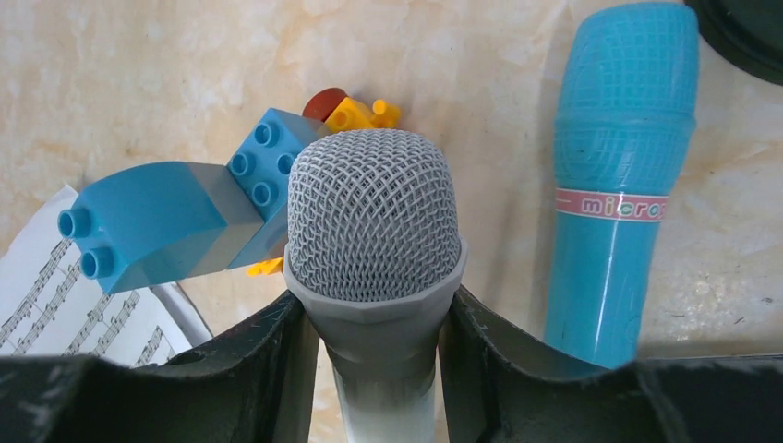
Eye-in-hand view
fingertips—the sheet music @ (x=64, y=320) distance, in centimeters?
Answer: about 29.5 centimeters
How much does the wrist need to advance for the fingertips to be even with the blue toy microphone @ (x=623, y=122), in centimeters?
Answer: about 2.6 centimeters
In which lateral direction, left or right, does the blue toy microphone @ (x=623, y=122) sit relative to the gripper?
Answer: right
